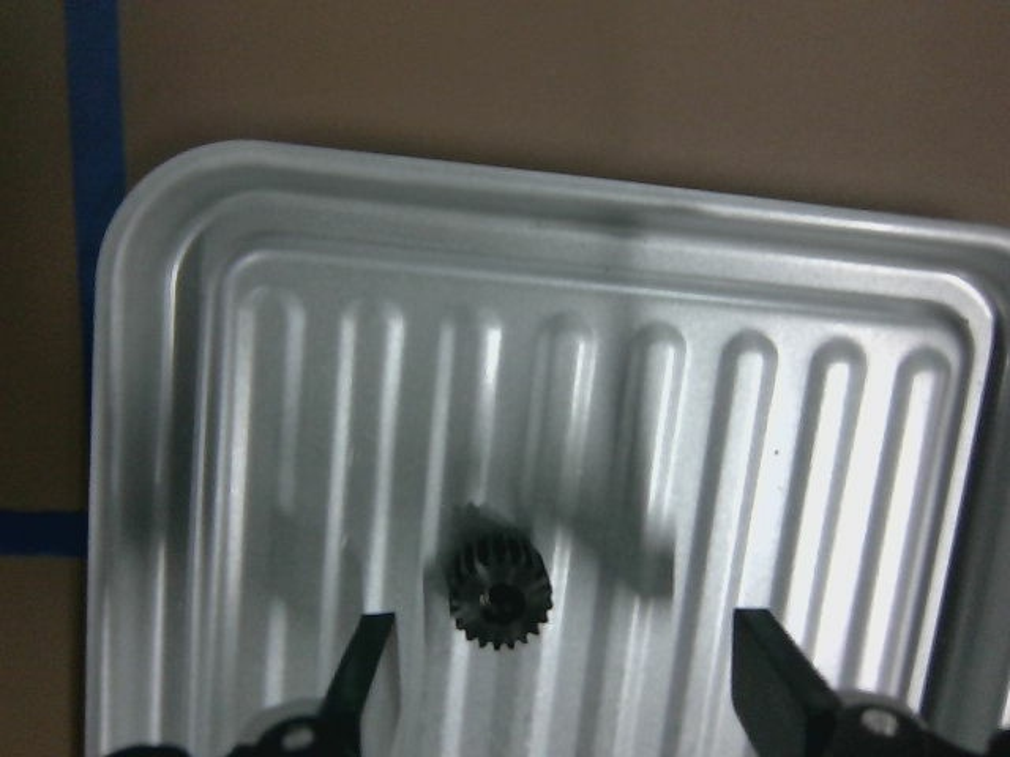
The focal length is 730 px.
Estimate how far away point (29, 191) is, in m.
0.14
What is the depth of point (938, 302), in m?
0.16
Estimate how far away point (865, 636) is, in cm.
17.0
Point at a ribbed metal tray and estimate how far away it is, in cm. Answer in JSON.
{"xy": [237, 393], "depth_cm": 14.9}
